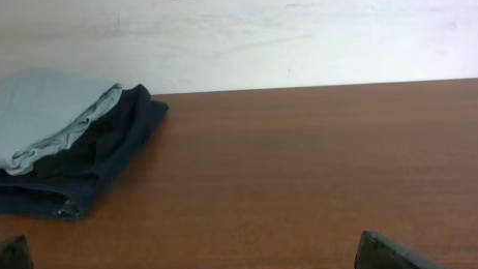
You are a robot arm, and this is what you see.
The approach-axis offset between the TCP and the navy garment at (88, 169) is 9.3 inches.
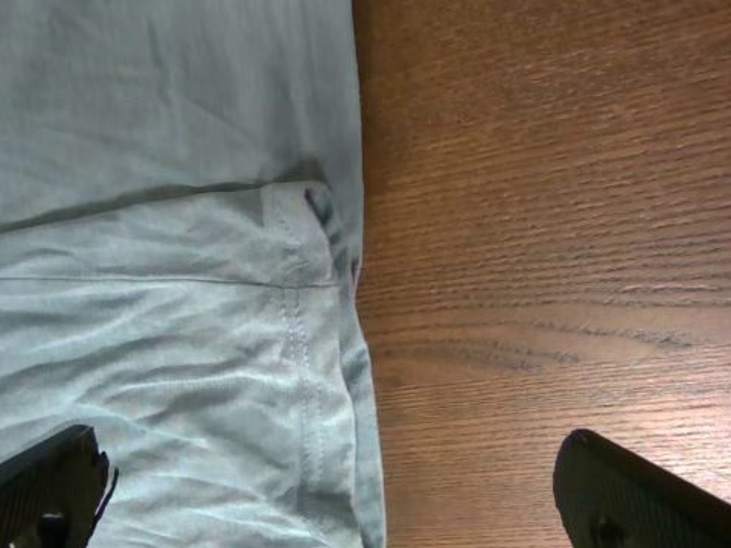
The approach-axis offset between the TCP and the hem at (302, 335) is 3.2 inches.
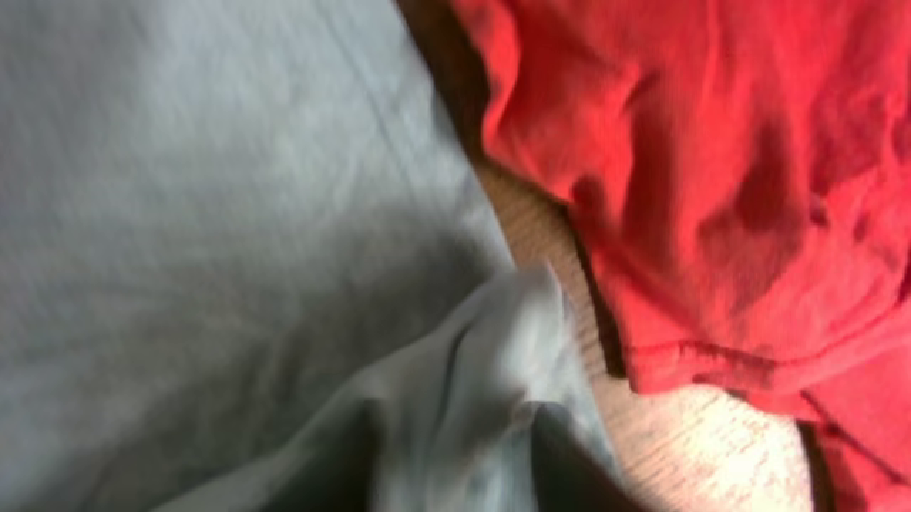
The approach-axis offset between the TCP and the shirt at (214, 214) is 2.4 inches.
